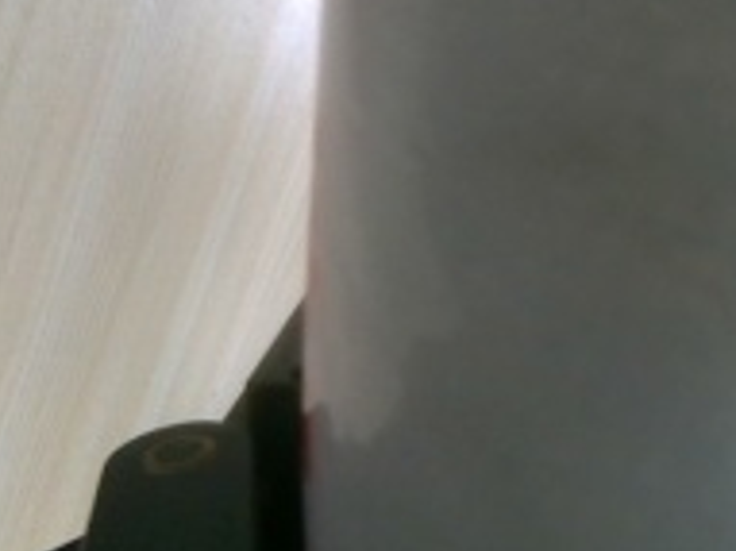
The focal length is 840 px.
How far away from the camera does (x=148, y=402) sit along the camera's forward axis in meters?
0.283

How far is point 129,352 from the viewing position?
0.867ft

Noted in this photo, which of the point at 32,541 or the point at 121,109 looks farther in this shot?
the point at 32,541

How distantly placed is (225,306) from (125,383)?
0.043 meters

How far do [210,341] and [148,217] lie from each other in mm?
65

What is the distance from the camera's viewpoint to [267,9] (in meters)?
0.249

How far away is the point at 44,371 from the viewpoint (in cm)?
23.8

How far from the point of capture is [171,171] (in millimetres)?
244

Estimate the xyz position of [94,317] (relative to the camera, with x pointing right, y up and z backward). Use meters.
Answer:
(-0.071, -0.011, -0.245)

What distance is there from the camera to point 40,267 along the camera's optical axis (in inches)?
8.69

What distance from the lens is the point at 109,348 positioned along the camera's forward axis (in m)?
0.256

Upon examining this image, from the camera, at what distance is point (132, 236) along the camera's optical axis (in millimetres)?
243

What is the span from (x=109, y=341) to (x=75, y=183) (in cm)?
5.5

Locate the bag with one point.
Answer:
(687,244)

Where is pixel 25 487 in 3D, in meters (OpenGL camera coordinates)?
(-0.090, -0.057, -0.252)

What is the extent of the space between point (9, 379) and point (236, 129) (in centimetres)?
9.1
